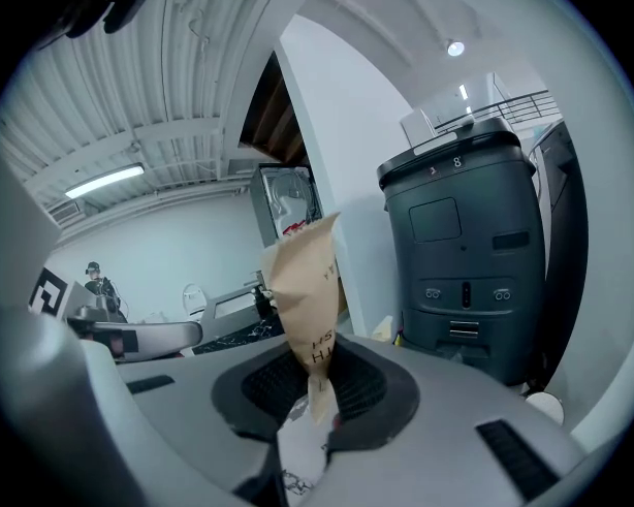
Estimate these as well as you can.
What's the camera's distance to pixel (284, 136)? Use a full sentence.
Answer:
Measured from the camera, pixel (284, 136) is 174.0 cm away.
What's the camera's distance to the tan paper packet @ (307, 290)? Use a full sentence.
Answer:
Measured from the camera, the tan paper packet @ (307, 290) is 7.3 cm away.
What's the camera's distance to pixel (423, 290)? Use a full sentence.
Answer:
Measured from the camera, pixel (423, 290) is 49.7 cm away.
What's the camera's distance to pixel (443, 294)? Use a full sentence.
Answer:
Measured from the camera, pixel (443, 294) is 43.6 cm away.
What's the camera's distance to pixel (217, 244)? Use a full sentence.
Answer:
Measured from the camera, pixel (217, 244) is 263.5 cm away.
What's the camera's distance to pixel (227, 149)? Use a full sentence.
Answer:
Measured from the camera, pixel (227, 149) is 175.7 cm away.
